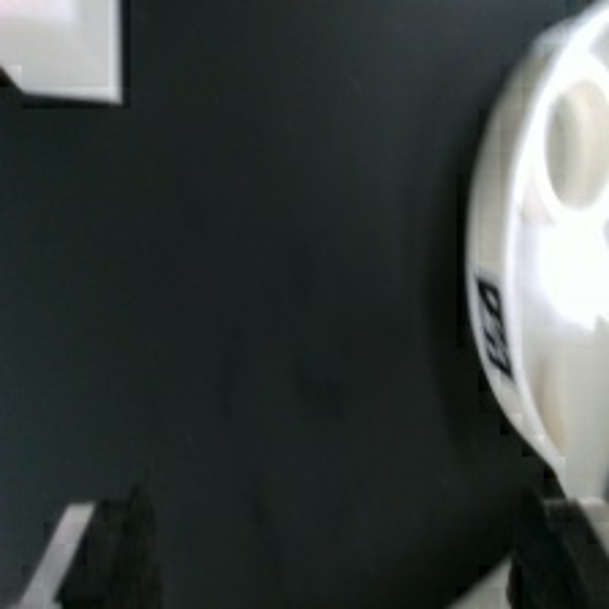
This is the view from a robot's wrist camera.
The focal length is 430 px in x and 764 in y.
**Question:** Find the depth of the seat disc at x=553, y=259.
**Answer:** 0.170m

**Question:** Say the depth of the spot at pixel x=93, y=468.
**Answer:** 0.172m

**Question:** Estimate depth: the spot at pixel x=569, y=471.
**Answer:** 0.158m

**Question:** Distance of the spot at pixel x=558, y=55 from the lens?
**Answer:** 0.143m

**Question:** Depth order question: does the spot at pixel x=498, y=303 come after the spot at pixel x=401, y=314 going away from the camera? Yes or no?
**Answer:** No

**Question:** What's the camera's distance to the spot at pixel x=197, y=77?
**Answer:** 0.163m

